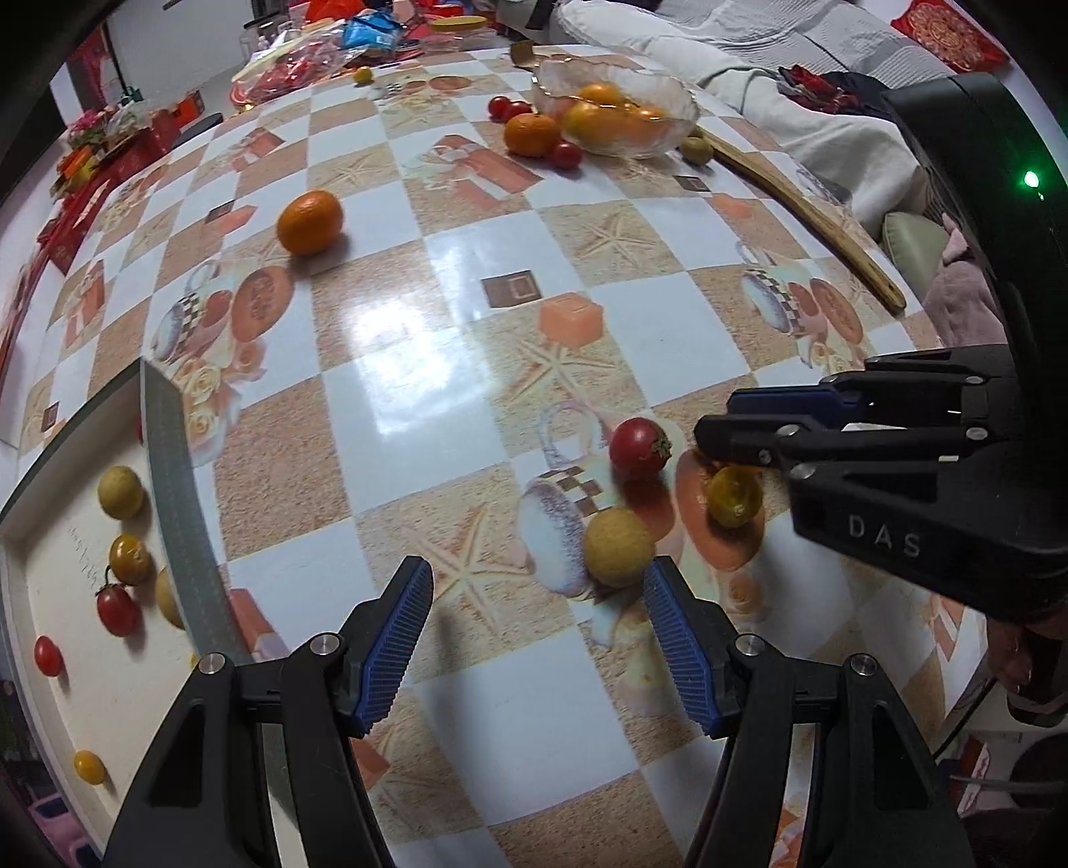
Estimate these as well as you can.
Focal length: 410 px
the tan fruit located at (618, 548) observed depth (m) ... 0.129
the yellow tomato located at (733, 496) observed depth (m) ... 0.145
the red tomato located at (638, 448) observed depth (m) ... 0.143
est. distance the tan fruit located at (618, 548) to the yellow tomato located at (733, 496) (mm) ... 53
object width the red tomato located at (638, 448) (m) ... 0.024
